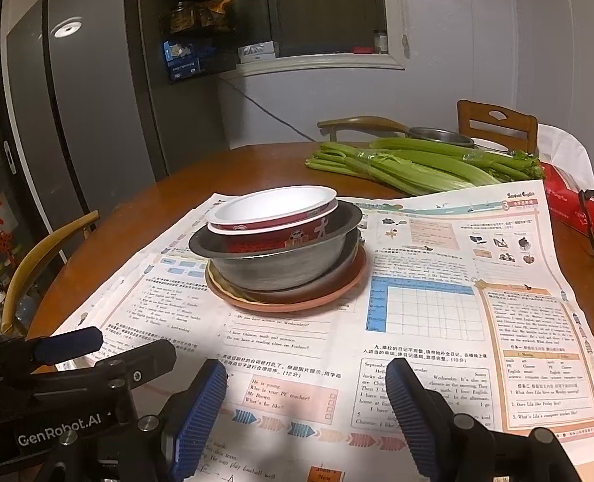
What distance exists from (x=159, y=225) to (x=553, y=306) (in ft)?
1.85

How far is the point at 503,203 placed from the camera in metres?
0.34

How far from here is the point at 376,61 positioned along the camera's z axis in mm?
1211

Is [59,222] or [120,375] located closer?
[120,375]

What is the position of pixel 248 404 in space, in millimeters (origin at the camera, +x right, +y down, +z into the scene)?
(-35, 114, 183)

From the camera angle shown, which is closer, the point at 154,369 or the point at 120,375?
the point at 120,375

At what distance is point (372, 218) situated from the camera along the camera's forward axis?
1.311ft

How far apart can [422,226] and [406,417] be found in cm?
33.0

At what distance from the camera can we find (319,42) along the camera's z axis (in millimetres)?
1237

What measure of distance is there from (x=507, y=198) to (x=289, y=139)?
1314 mm

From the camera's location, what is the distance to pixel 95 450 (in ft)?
0.18

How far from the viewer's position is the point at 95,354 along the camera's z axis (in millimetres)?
229

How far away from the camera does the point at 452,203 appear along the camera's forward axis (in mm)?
389

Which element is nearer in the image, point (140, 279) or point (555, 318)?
point (555, 318)

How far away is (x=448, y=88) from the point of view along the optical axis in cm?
119.4

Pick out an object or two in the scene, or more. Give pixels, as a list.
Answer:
- paper bowl (273, 212)
- red tissue box (571, 200)

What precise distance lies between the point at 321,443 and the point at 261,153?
715 millimetres

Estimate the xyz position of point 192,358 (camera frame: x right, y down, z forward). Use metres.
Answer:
(-0.089, 0.096, 0.223)
